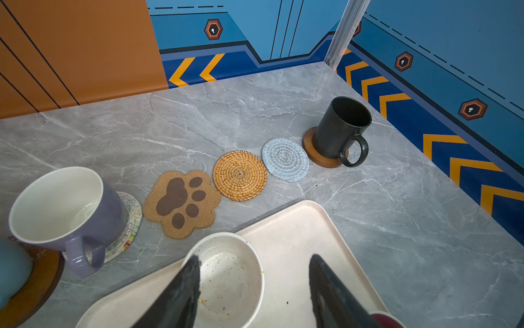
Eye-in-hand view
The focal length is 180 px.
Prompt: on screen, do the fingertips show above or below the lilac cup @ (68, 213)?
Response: Below

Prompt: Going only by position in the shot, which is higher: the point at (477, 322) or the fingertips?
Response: The fingertips

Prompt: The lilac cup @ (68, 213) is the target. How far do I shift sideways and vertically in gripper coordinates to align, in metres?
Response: Left by 0.272 metres and down by 0.098 metres

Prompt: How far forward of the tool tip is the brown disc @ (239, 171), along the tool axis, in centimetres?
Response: ~26.0 centimetres

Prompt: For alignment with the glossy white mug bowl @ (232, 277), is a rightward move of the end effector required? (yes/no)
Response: No

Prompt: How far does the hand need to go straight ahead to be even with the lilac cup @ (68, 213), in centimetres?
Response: ~15.0 centimetres

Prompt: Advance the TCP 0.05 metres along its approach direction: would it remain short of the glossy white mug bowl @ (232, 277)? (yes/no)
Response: Yes

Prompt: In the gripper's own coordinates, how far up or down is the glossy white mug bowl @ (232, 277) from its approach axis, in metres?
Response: Down by 0.176 metres

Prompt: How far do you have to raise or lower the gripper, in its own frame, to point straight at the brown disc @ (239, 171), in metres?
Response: Down by 0.096 metres

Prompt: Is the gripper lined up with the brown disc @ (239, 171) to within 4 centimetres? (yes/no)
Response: No

